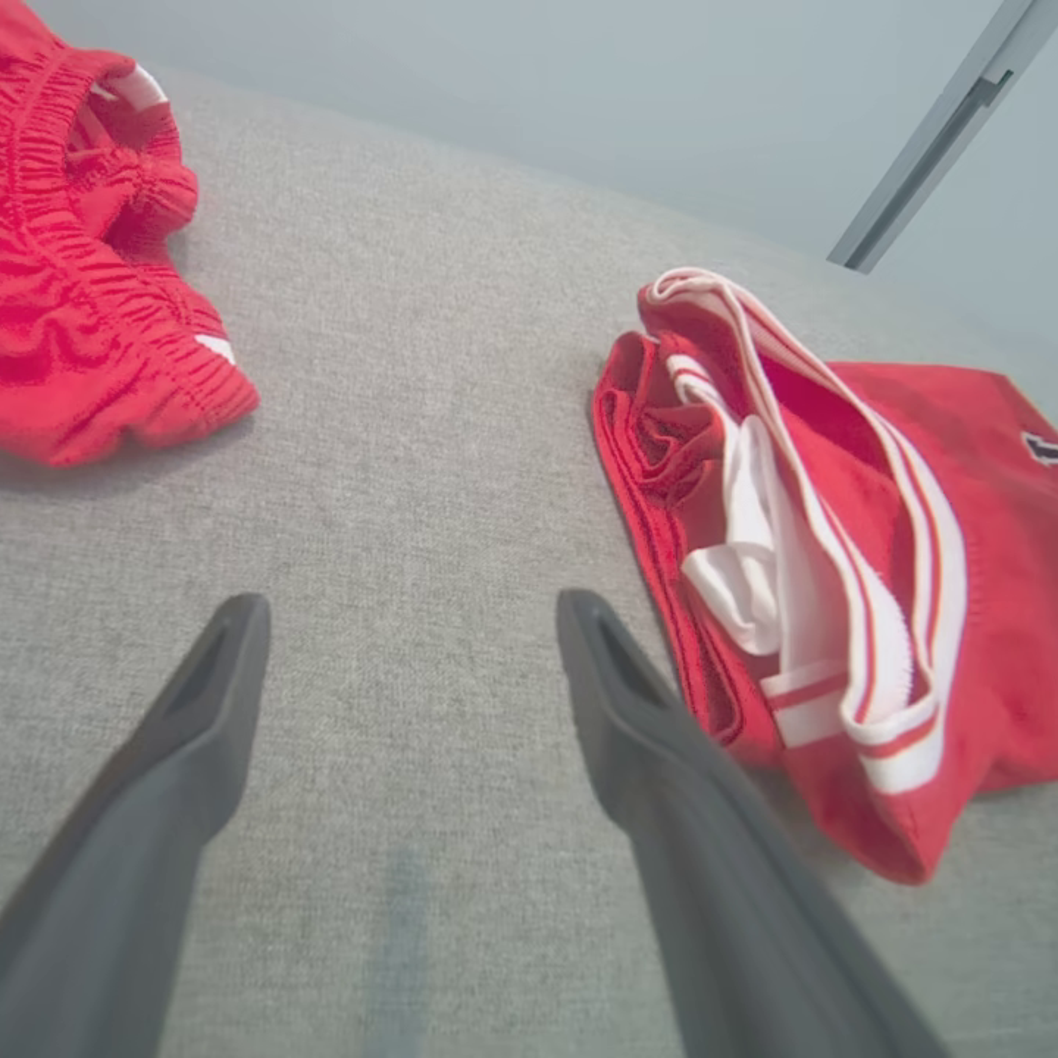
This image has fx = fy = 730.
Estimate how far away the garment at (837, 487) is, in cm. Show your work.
Actual size ≈ 16.4 cm
Edge pixels: (713, 272), (1010, 785)
Size in the image = sqrt((1010 - 713)^2 + (785 - 272)^2) = 593 px
Depth = focal length * actual size / size in the image = 730 * 16.4 / 593 = 20.2 cm
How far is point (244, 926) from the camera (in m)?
0.14
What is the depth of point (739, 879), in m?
0.06
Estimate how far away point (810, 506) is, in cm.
18.5
